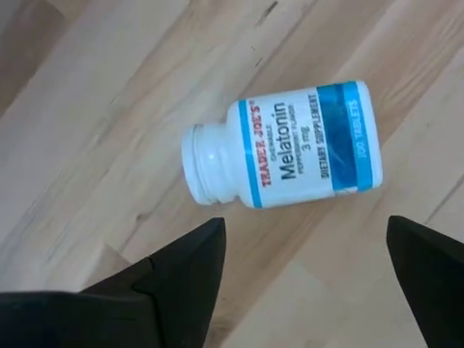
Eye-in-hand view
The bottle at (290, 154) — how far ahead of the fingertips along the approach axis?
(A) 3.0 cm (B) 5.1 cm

(A) 3.0 cm

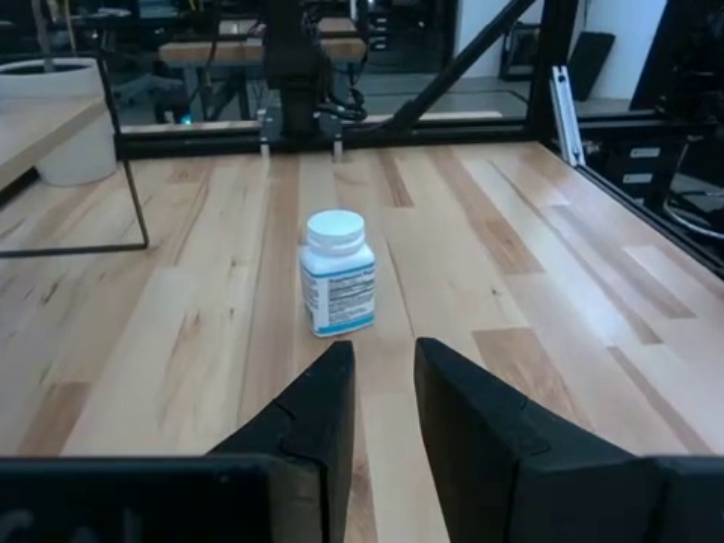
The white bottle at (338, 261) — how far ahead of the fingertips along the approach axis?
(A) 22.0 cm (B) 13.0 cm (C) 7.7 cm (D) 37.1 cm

(A) 22.0 cm

